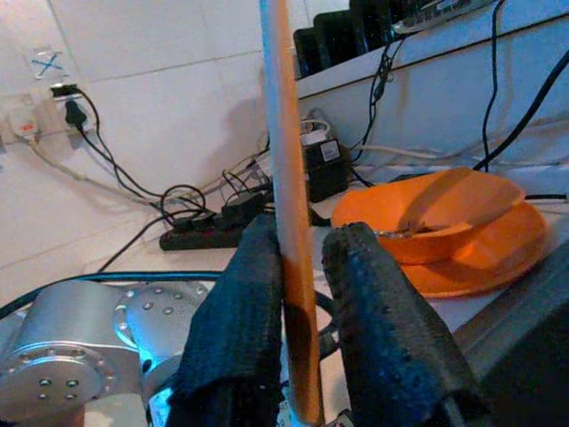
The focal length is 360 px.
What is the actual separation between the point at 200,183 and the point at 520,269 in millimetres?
643

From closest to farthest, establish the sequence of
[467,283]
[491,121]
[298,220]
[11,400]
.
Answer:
1. [298,220]
2. [11,400]
3. [467,283]
4. [491,121]

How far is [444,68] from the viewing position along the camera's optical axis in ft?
1.569

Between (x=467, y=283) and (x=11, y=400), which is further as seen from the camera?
(x=467, y=283)

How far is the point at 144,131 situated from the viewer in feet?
2.373

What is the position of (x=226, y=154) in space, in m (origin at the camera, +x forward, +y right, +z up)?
(0.818, -0.132, 0.129)

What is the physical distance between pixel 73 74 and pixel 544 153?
29.76 inches

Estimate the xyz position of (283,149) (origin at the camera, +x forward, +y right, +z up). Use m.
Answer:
(0.079, 0.000, 0.013)

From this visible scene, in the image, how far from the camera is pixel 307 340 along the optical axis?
8.6cm

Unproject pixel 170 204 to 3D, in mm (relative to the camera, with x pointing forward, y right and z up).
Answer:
(766, -245, 13)

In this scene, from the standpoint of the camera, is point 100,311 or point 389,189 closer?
point 100,311

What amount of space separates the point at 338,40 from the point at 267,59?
2.332 ft

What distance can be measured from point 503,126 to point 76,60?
71.0cm

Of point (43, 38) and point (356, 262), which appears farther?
point (43, 38)

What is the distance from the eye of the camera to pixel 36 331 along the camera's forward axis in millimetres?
187

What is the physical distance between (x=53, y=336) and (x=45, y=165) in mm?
571

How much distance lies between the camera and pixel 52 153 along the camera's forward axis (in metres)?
0.640

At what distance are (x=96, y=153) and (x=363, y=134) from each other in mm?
515

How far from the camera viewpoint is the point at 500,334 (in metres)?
0.250

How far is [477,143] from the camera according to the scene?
1.536 feet

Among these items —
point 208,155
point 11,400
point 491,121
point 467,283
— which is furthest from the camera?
point 208,155

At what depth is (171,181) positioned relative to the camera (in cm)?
76.1

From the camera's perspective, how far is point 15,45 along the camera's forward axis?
595 mm
